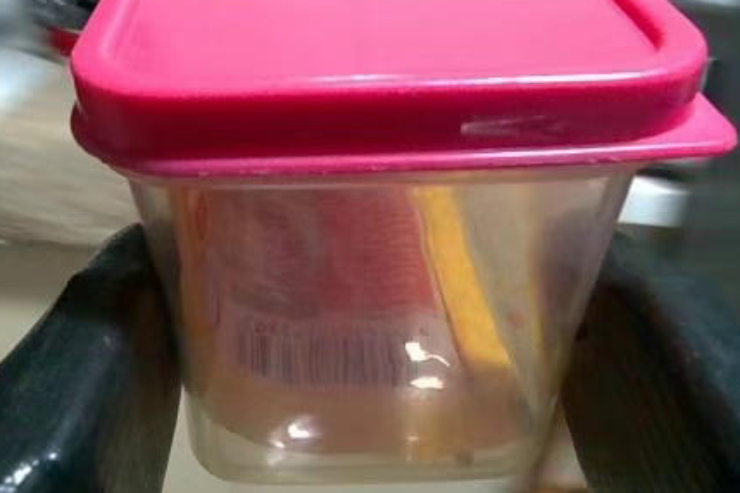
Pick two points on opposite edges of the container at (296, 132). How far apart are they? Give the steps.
Physical size ≈ 6.5 cm
Opposite edges: (99, 5), (580, 316)
Size in pixels = √((580 - 99)² + (316 - 5)²) = 573 px
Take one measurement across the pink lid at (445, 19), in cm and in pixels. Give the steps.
Physical size ≈ 6.2 cm
Opposite edges: (84, 28), (679, 14)
Size in pixels = √((679 - 84)² + (28 - 14)²) = 595 px
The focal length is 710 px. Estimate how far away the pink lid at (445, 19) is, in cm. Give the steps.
Depth = focal length · physical size / size in pixels = 710 · 6.2 / 595 = 7.4 cm
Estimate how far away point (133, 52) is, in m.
0.07
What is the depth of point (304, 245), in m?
0.07
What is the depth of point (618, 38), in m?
0.07
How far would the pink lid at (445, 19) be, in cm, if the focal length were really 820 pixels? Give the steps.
Depth = focal length · physical size / size in pixels = 820 · 6.2 / 595 = 8.5 cm
